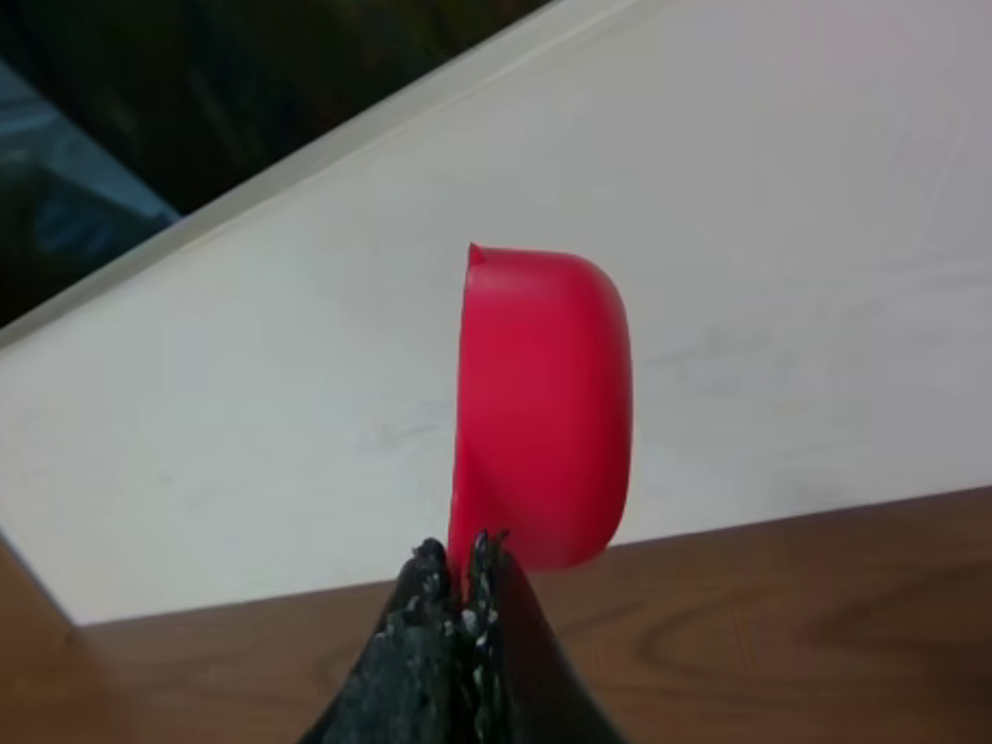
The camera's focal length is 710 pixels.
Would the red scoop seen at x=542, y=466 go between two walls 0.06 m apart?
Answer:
Yep.
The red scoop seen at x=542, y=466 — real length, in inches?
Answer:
Approximately 2.0 in.
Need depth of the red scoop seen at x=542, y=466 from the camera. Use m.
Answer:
Approximately 0.104 m.
